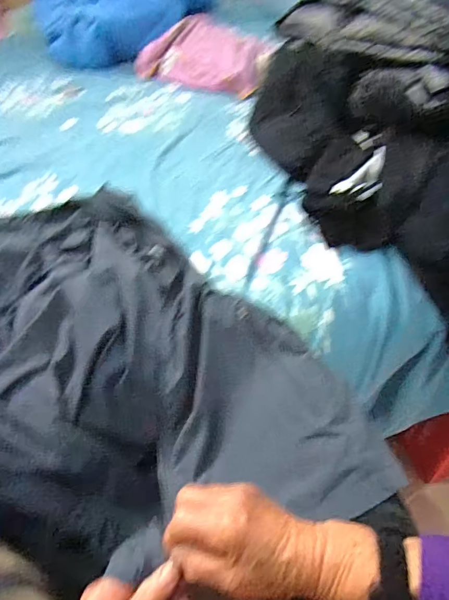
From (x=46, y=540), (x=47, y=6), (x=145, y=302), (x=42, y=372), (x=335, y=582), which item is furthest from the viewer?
(x=47, y=6)

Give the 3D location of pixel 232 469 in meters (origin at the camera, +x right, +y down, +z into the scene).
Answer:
(0.009, 0.186, 0.452)

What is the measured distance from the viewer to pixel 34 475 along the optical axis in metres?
0.453

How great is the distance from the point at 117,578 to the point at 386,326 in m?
0.429

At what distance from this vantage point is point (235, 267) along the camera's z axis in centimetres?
61.4

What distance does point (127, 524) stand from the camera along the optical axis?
1.532 ft

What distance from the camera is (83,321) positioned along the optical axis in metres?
0.524

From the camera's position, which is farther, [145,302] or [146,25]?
[146,25]

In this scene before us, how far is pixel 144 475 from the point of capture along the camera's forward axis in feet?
1.579

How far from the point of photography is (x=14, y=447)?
45.5 cm

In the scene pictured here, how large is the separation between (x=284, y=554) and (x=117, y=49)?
1463 millimetres

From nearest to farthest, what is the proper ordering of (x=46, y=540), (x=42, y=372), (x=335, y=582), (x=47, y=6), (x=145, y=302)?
(x=335, y=582)
(x=46, y=540)
(x=42, y=372)
(x=145, y=302)
(x=47, y=6)

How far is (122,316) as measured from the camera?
52.8 centimetres

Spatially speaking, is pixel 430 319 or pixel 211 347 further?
pixel 430 319

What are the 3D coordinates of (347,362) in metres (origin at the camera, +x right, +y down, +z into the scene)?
(0.165, 0.084, 0.555)

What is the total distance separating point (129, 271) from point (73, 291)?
80 mm

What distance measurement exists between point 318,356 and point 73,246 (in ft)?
1.343

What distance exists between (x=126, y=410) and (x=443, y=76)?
23.76 inches

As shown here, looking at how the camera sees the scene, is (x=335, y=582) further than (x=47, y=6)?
No

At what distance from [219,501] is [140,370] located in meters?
0.206

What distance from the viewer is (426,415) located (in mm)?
624

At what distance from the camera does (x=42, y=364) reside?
0.502m

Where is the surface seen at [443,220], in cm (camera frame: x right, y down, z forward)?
(29.9, -10.9, 56.4)
